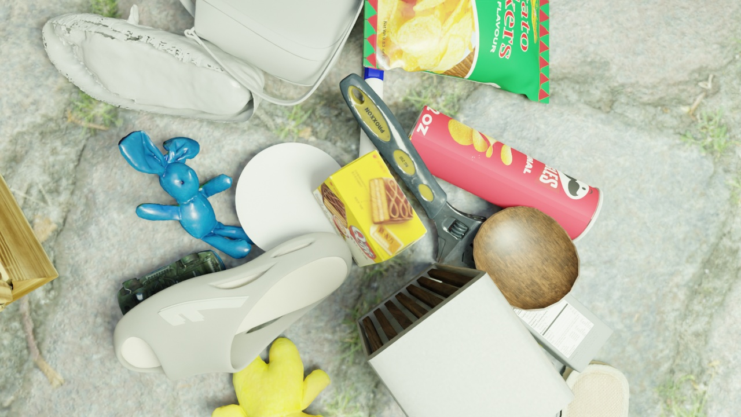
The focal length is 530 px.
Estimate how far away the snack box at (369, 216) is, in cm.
57.9
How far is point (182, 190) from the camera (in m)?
0.55
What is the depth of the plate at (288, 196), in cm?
60.5
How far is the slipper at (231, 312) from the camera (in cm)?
55.4
